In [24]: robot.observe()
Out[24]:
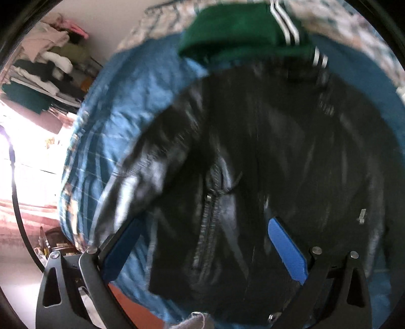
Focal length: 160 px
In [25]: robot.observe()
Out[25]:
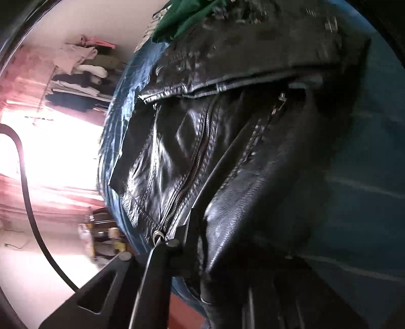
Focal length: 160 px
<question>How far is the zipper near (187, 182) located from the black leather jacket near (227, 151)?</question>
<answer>6.7 cm</answer>
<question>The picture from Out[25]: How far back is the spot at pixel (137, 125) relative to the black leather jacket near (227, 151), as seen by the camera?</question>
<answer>18.4 cm</answer>
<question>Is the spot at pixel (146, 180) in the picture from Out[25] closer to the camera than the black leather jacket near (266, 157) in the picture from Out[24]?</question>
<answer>No</answer>
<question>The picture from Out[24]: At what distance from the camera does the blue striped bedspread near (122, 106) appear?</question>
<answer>36.9 cm</answer>
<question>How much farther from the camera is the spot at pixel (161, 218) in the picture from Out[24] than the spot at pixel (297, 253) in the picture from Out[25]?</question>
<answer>14.6 cm</answer>
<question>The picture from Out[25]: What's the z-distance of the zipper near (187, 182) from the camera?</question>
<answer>18.8 cm</answer>
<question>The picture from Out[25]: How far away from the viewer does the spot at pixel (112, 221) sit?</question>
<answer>149.4 cm</answer>
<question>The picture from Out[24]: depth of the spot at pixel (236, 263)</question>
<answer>19.0 cm</answer>
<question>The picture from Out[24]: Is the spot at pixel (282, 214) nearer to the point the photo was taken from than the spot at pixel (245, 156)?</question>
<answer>Yes</answer>
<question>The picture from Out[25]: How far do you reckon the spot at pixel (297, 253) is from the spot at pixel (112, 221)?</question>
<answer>185.6 cm</answer>
